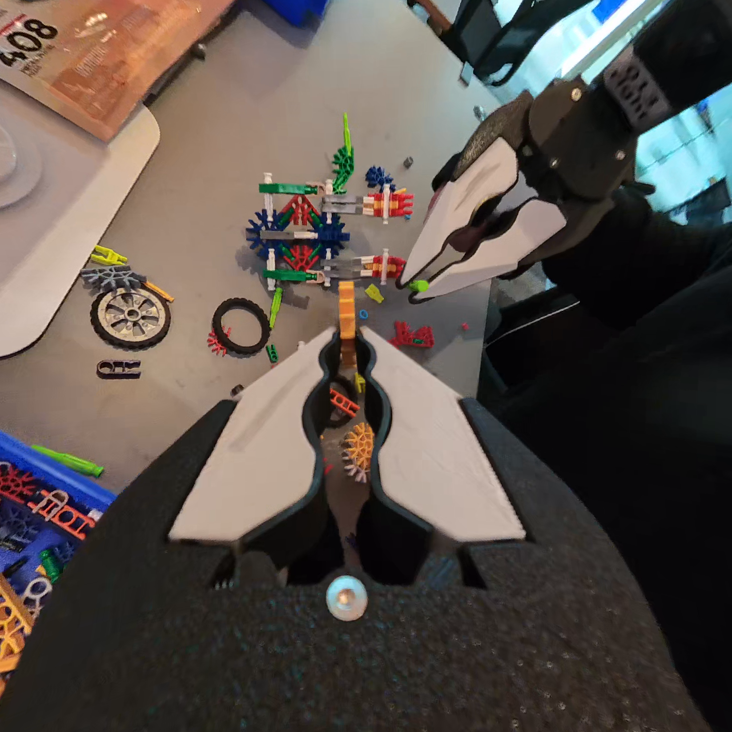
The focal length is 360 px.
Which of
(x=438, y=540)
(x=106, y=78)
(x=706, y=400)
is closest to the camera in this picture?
(x=438, y=540)

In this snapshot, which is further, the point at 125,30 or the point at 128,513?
the point at 125,30

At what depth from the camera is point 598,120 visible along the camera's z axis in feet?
0.71

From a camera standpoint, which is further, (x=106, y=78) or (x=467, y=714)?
(x=106, y=78)

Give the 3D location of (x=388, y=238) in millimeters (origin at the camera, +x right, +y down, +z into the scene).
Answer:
(22, -140, 393)

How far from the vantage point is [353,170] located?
391 millimetres

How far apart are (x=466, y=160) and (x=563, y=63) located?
485.5 centimetres

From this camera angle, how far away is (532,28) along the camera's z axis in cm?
170.7

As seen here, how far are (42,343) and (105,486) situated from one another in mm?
95

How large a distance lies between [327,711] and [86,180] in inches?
12.75

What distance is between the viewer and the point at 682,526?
7.96 inches

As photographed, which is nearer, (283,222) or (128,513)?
(128,513)

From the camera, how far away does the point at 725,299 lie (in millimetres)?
238

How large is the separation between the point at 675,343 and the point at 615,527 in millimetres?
129

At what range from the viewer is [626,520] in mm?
232

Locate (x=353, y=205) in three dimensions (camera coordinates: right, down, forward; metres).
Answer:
(-0.013, -0.136, 0.305)

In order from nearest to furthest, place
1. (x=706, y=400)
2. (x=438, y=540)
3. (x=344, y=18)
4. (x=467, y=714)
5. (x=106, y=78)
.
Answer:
1. (x=467, y=714)
2. (x=438, y=540)
3. (x=706, y=400)
4. (x=106, y=78)
5. (x=344, y=18)

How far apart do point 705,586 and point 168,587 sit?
0.869 feet

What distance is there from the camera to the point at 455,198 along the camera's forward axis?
0.21 meters

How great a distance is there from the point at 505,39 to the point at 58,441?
2.25 m

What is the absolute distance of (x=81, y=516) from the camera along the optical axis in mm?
192

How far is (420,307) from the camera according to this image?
1.289ft

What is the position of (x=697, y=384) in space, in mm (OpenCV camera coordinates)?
(193, 11, 219)
